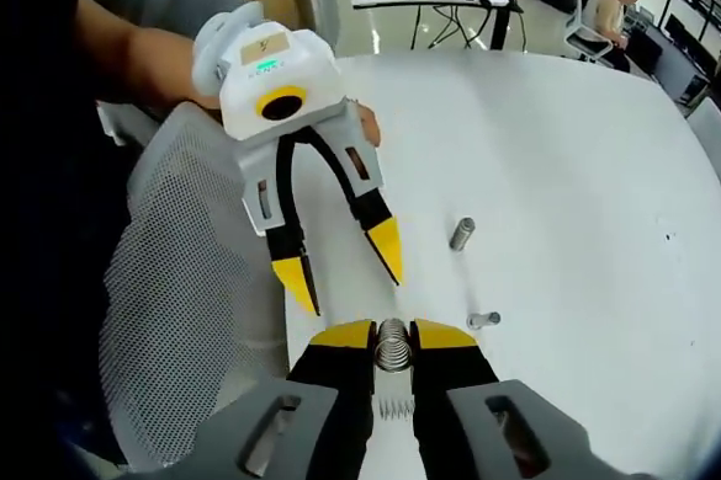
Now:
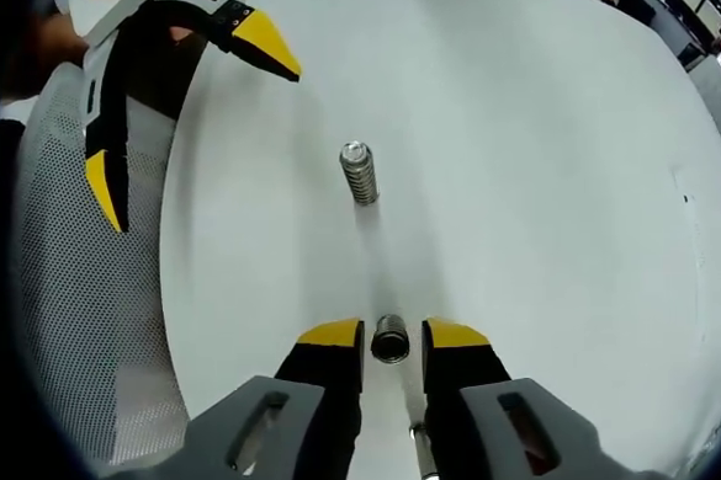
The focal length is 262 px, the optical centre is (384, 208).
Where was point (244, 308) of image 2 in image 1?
[376, 317]
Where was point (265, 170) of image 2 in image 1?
hidden
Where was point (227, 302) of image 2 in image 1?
[361, 314]
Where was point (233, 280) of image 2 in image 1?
[367, 299]
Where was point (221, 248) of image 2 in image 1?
[355, 277]
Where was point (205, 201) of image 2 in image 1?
[337, 244]
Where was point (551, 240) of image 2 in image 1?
[562, 272]
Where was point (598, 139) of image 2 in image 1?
[596, 204]
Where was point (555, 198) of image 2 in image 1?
[564, 246]
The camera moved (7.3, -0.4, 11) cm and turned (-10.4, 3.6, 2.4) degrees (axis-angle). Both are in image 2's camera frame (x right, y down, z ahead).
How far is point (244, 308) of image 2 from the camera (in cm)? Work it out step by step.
Match in image 1: (376, 317)
Lens distortion: too large to triangulate
Depth by eye: about 14.8 cm
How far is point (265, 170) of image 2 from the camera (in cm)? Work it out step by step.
Match in image 1: hidden, so can't triangulate
Depth by eye: about 17.8 cm
